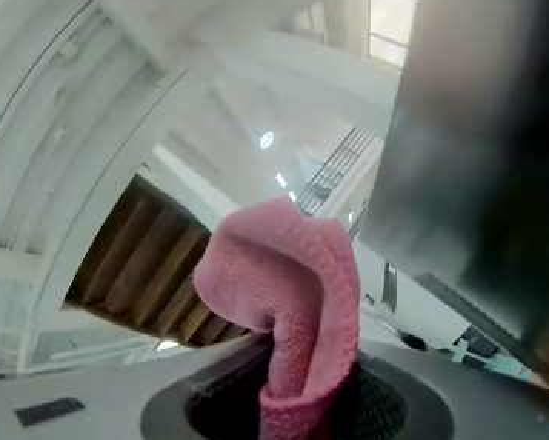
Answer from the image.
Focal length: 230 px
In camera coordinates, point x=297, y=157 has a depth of 7.24 metres.
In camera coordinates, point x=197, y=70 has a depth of 1.37 metres.
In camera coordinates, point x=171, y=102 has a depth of 1.38 metres.
